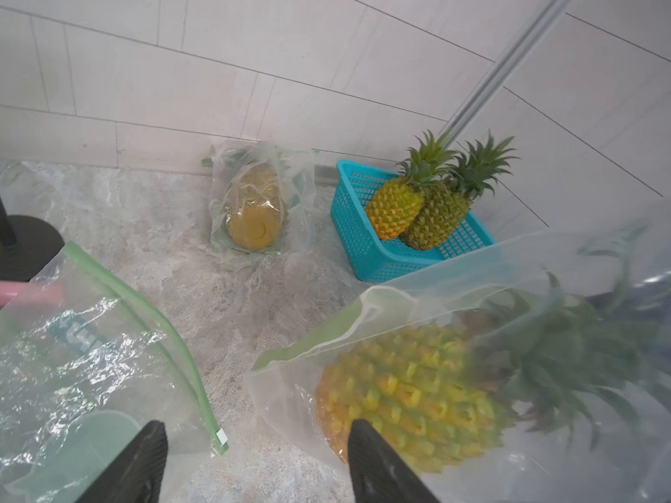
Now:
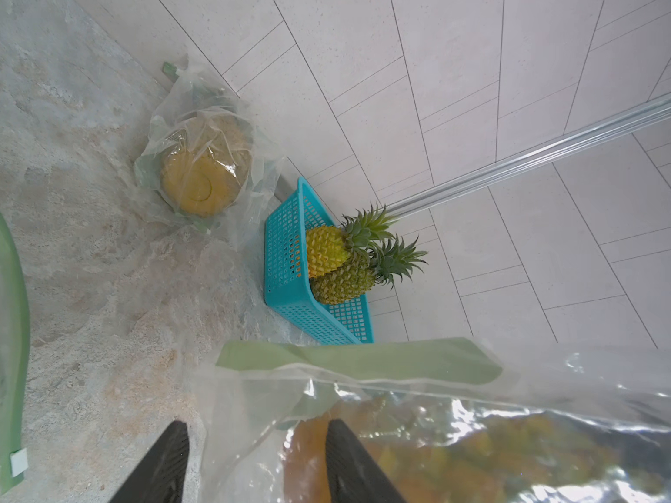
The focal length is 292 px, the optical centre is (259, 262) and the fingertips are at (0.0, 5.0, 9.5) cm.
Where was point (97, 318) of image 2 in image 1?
[232, 346]
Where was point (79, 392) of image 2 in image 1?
[240, 394]
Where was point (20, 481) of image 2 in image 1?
[228, 448]
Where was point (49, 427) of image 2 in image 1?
[232, 418]
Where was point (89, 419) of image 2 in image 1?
[253, 408]
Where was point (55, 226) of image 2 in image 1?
[187, 304]
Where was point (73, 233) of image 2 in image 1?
[198, 303]
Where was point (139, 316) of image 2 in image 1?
[257, 334]
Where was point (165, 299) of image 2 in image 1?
[271, 315]
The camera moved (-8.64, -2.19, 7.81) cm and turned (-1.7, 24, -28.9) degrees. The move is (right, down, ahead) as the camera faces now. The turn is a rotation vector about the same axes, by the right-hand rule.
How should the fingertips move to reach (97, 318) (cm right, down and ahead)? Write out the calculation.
Same point in image 1: (232, 346)
Lens distortion: small, but non-square pixels can throw off triangulation
Depth by eye ~ 26.9 cm
Right of the camera ~ -14.9 cm
Down from the camera ~ 4.8 cm
Offset = (right, down, depth) - fingertips = (-14.9, 4.8, 26.9) - (0.0, 5.0, 9.5) = (-14.9, -0.2, 17.4) cm
Between the fingers? no
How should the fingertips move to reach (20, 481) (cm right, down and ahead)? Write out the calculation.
Same point in image 1: (228, 448)
Lens distortion: small
Without the rotation = (228, 448) rotated by (1.7, -24, 28.9) degrees = (-13, 396)
Disparity in y = 396 - 481 = -85 px
Pixels from centre = 396 - 262 = 134 px
Depth = (focal length * move down - pixels from centre * move ahead) / disparity = (292 * (-2.19) - 134 * 7.81) / (-85) = (-639.48 - 1046.54) / (-85) = -1686.02 / (-85) = 19.8 cm
Right of the camera ~ -16.3 cm
Down from the camera ~ 13.9 cm
Offset = (right, down, depth) - fingertips = (-16.3, 13.9, 19.8) - (0.0, 5.0, 9.5) = (-16.3, 8.9, 10.3) cm
Between the fingers? no
